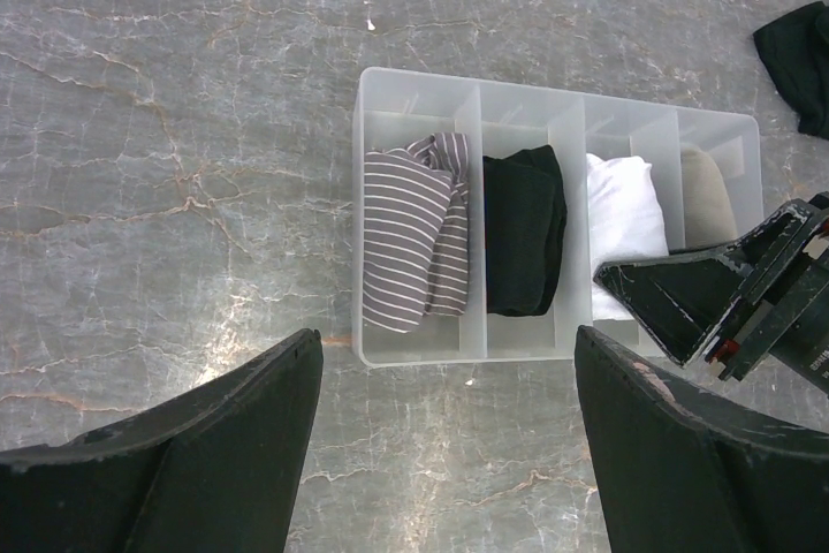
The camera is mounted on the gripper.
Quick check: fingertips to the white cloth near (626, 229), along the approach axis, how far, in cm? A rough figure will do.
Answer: 14 centimetres in the pointing direction.
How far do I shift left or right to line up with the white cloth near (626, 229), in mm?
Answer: Estimate: 112 millimetres to the right.
